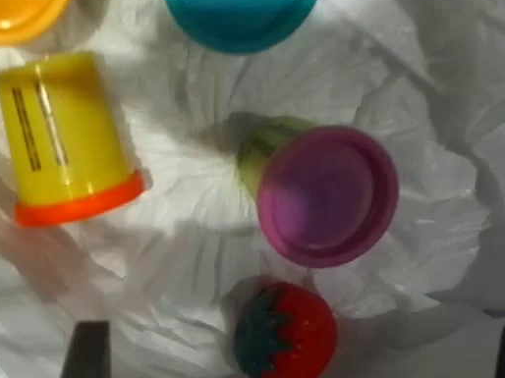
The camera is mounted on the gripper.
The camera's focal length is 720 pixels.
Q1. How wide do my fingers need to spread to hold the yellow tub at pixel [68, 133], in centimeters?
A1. approx. 4.0 cm

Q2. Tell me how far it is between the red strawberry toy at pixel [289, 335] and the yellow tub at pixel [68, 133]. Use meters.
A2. approx. 0.122 m

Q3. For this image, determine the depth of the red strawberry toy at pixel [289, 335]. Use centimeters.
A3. approx. 29.5 cm

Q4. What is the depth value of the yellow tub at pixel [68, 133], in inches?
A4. approx. 9.9 in

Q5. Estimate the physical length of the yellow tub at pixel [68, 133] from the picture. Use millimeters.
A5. approx. 58 mm

